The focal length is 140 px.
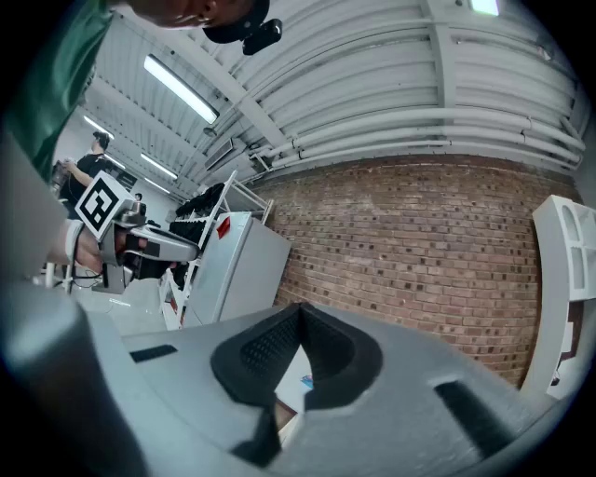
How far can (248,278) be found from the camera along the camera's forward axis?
95.6cm

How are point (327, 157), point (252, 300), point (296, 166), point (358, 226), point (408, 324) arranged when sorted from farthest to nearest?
point (296, 166) > point (327, 157) > point (358, 226) > point (252, 300) > point (408, 324)

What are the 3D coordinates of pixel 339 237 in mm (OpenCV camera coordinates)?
(337, 39, 1178)

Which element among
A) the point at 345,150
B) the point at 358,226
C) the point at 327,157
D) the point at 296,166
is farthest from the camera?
the point at 296,166

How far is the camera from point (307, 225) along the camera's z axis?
1416 millimetres

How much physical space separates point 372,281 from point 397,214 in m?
0.55

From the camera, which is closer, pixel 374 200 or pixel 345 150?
pixel 374 200

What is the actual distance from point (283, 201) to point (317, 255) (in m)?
0.91

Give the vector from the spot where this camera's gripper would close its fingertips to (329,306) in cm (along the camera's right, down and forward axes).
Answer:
(22.9, 51.0, 88.3)

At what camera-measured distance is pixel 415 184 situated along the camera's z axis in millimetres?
955

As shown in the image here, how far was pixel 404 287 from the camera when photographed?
0.77 metres

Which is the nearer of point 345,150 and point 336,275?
point 336,275

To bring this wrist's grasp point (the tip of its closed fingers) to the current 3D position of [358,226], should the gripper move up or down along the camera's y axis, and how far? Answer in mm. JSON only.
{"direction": "up", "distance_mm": 100}

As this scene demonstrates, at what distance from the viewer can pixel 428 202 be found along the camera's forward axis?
852 millimetres

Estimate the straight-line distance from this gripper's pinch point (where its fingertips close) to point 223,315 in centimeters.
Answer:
99.1

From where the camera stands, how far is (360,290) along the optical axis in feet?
3.01

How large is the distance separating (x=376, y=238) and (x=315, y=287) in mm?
630

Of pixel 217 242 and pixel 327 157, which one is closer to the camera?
pixel 217 242

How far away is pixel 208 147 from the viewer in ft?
7.63

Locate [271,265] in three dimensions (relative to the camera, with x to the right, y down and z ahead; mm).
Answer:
(-240, 272, 1140)

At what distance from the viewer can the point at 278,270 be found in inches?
48.00

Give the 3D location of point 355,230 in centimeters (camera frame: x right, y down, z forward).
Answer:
(45.9, -1.6, 112.3)

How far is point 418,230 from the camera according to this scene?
2.755 feet

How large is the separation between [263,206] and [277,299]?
1.12 metres

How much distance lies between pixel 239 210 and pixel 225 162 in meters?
1.10

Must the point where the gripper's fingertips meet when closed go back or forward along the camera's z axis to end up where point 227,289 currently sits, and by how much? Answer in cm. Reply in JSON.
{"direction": "forward", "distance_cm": 72.0}

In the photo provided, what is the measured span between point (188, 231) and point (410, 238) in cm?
183.7
